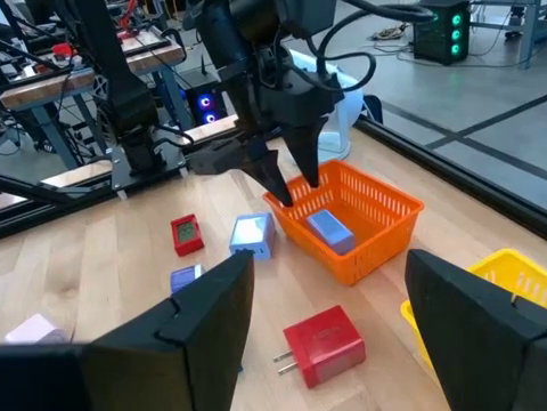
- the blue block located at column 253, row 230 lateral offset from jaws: Left: 6.5cm.
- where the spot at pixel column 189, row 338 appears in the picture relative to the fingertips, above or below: Below.
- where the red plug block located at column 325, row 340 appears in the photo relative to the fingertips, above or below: Below.
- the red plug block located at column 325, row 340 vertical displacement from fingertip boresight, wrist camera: Down: 15.6cm.
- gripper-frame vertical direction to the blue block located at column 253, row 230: Down.
